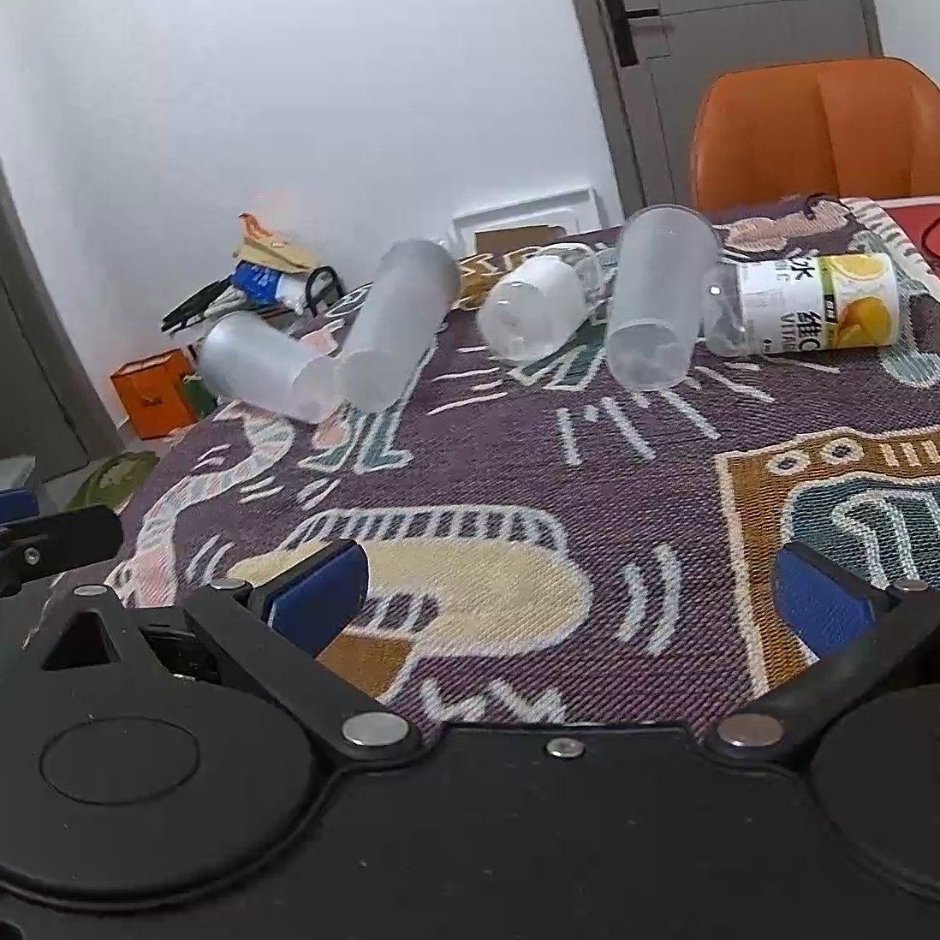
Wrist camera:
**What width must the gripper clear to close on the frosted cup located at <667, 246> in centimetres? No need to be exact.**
6 cm

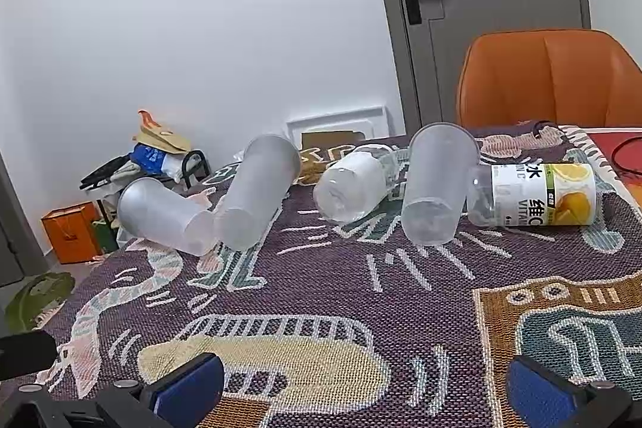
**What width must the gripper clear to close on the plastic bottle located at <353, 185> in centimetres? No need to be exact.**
7 cm

